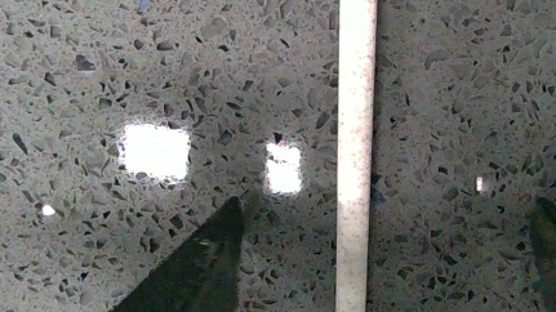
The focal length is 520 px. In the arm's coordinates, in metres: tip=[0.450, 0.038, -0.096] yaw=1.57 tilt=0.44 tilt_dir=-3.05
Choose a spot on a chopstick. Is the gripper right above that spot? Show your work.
Chopstick: at (359, 92)
Going straight down, the gripper lands at: (374, 212)
Offset right in the image ≈ -0.003 m
Offset up in the image ≈ 0.023 m
Image right, in the arm's axes = (cos(yaw), sin(yaw)) = (cos(1.57), sin(1.57)) = (0.001, 1.000)
Image up, in the arm's axes = (-sin(yaw), cos(yaw)) = (-1.000, 0.001)
Move = offset right × image right + offset up × image up = -0.003 × (0.001, 1.000) + 0.023 × (-1.000, 0.001) = (-0.023, -0.003) m
Goal = tip + move = (0.450, 0.038) + (-0.023, -0.003) = (0.427, 0.035) m
Distance to move = √((-0.023)² + (-0.003)²) = 0.023 m
Lined up (within 0.02 m)? 0.023 ≥ 0.02, so no
